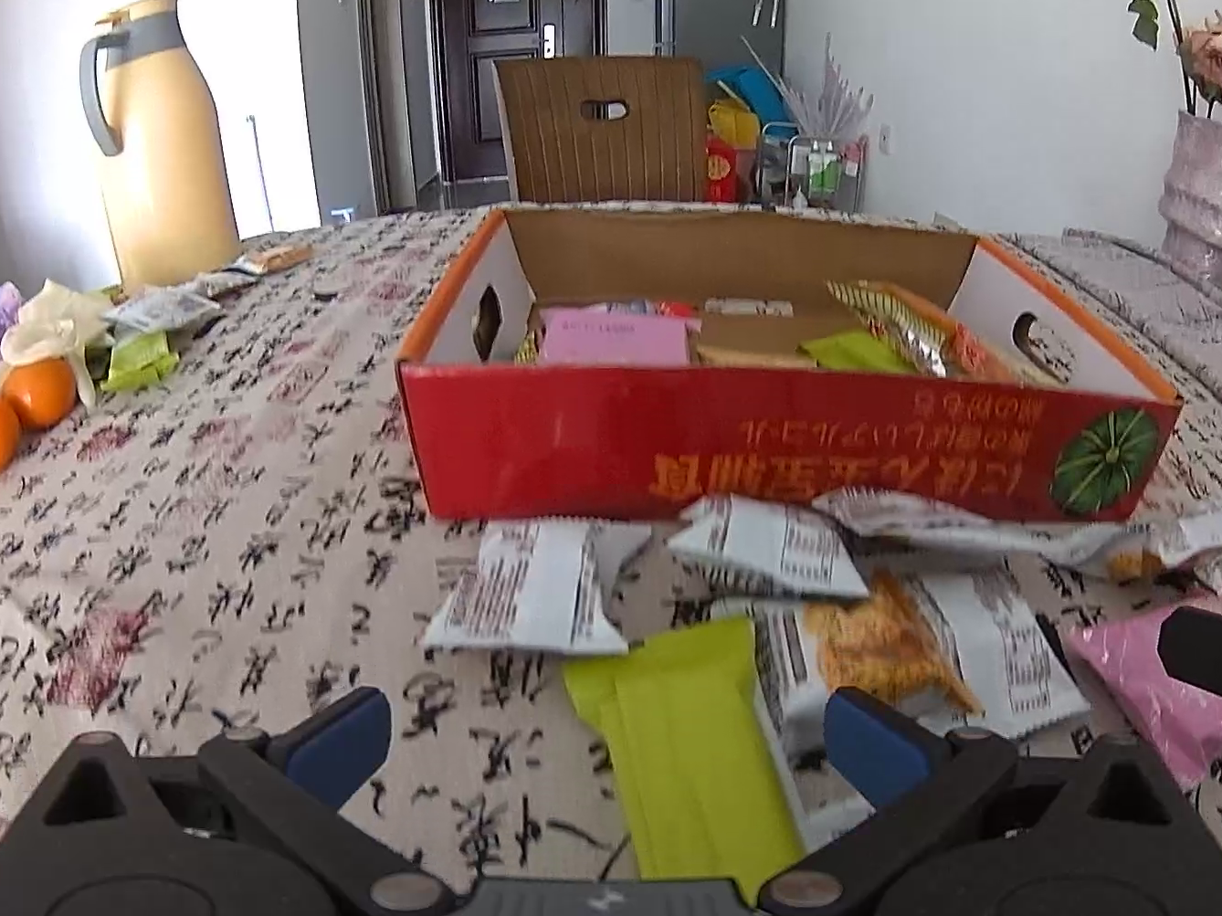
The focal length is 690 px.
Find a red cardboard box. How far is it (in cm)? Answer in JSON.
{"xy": [508, 439], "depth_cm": 23.5}
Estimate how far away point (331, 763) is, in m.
0.105
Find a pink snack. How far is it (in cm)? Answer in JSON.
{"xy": [578, 336], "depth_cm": 27.1}
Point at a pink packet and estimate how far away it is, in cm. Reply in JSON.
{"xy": [1172, 707], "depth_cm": 15.8}
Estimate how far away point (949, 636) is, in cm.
19.0
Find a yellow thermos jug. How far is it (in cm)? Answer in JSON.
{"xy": [152, 110], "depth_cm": 43.7}
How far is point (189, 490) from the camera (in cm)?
28.2
